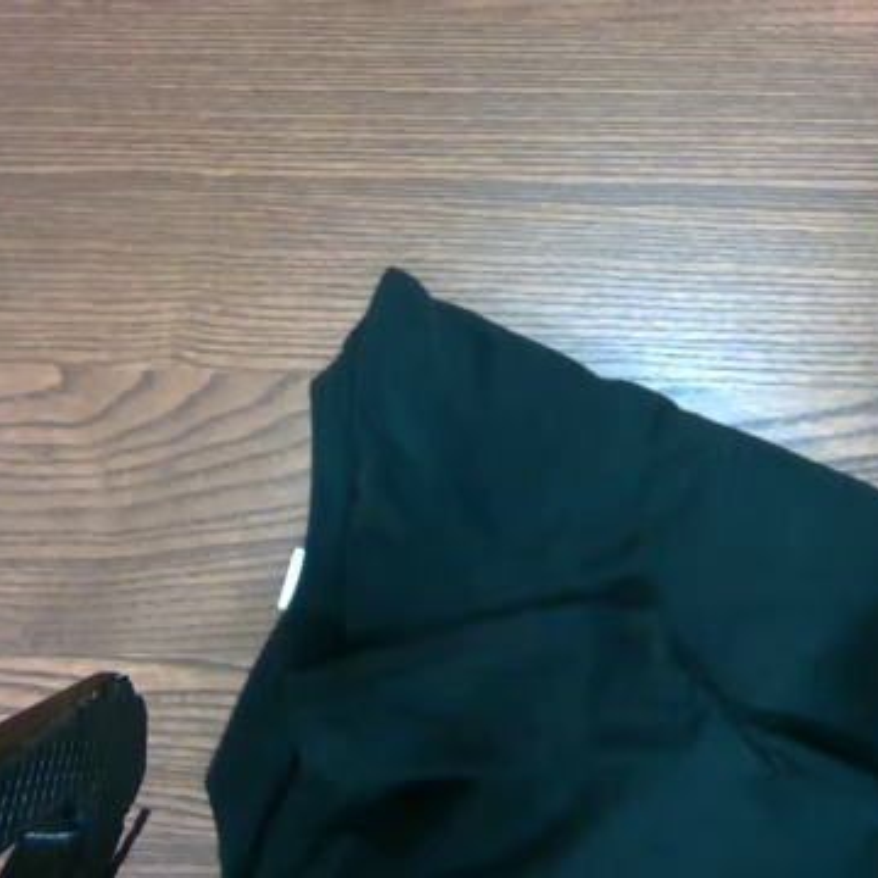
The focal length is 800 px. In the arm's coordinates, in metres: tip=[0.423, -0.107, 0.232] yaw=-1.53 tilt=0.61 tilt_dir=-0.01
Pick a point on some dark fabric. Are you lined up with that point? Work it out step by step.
Dark fabric: pixel (615, 632)
Spot straight below the gripper: (499, 611)
Gap right in the picture ~ 0.048 m
Gap up in the picture ~ -0.008 m
Picture right, in the arm's axes = (cos(yaw), sin(yaw)) = (cos(-1.53), sin(-1.53)) = (0.041, -0.999)
Picture up, in the arm's axes = (-sin(yaw), cos(yaw)) = (0.999, 0.041)
Move = gap right * picture right + gap up * picture up = 0.048 * (0.041, -0.999) + (-0.008) * (0.999, 0.041) = (-0.006, -0.048) m
New position = tip + move = (0.423, -0.107) + (-0.006, -0.048) = (0.417, -0.155) m
Length of the move = sqrt((-0.006)**2 + (-0.048)**2) = 0.048 m
Lined up (within 0.02 m)? 0.048 >= 0.02, so no
